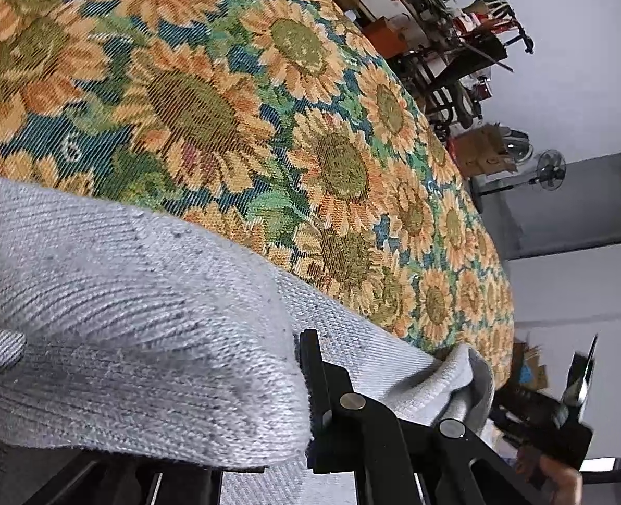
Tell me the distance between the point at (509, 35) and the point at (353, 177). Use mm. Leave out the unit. 1895
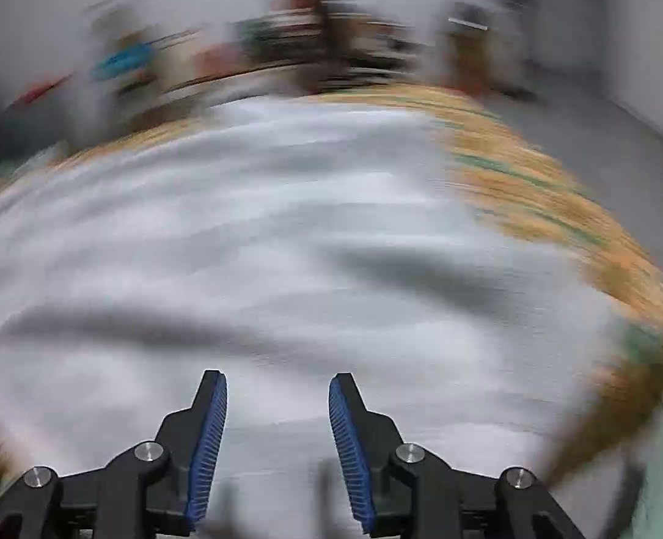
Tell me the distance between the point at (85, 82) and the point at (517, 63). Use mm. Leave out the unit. 3406
